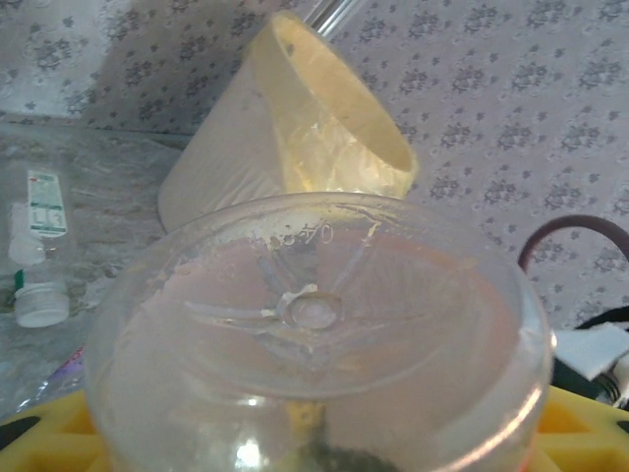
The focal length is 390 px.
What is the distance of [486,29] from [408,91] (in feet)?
0.469

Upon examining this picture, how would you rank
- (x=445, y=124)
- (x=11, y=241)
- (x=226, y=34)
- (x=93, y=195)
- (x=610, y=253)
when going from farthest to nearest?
(x=445, y=124) → (x=226, y=34) → (x=610, y=253) → (x=93, y=195) → (x=11, y=241)

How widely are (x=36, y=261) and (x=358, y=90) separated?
0.490 metres

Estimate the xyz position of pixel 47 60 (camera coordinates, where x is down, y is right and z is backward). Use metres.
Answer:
(-0.208, -0.321, -0.450)

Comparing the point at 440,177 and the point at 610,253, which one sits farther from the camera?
the point at 440,177

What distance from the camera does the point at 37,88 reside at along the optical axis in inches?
18.63

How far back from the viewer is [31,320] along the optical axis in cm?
34.2

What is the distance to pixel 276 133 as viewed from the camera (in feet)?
1.348

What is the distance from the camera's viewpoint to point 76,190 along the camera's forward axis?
483 millimetres

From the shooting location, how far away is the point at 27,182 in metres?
0.374

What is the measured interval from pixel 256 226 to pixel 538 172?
569mm

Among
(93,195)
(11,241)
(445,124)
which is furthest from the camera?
(445,124)

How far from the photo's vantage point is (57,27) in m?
0.425

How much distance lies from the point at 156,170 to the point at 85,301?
26.4cm

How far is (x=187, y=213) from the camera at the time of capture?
51.8 centimetres

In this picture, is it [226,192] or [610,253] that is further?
[610,253]

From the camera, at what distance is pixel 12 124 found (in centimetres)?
47.0

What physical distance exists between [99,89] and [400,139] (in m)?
0.436

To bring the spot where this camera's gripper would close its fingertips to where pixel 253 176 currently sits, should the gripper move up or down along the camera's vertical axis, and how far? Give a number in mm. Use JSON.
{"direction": "up", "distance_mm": 104}

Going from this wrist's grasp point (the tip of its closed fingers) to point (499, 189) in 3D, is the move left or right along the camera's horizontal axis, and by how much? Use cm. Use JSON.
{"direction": "right", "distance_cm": 28.4}

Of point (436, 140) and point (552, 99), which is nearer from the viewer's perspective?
point (552, 99)

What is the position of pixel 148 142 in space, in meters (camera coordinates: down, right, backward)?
(-0.157, -0.283, -0.636)

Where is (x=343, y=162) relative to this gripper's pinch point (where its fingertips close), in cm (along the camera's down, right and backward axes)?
(-11.4, 2.5, -32.0)

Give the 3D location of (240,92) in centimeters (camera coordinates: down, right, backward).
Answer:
(-16.6, -9.1, -44.4)

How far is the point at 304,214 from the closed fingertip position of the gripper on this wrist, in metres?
0.071

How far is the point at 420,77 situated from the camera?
63.5 centimetres
